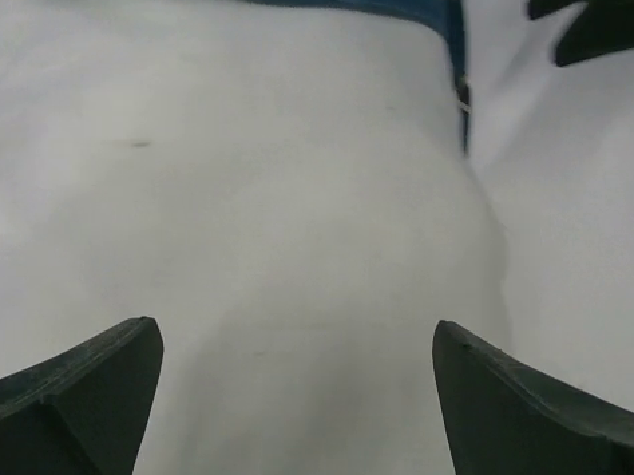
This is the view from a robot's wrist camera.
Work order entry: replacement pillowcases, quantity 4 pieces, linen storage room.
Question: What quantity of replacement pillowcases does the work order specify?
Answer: 4 pieces

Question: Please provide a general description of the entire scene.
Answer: A large, pale, softly contoured surface that resembles fabric fills most of the view. Two dark gripper fingers enter from the lower left and lower right corners. A dark blue strip is visible along the top, and part of a dark object appears in the upper right corner.

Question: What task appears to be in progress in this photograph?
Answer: A gripper with its fingers apart appears to be approaching or handling a soft, pale item, although the exact task is unclear.

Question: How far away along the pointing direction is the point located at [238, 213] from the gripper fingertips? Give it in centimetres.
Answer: 8.0 centimeters

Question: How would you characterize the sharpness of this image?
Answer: The image is rather soft and blurry, with little fine detail visible.

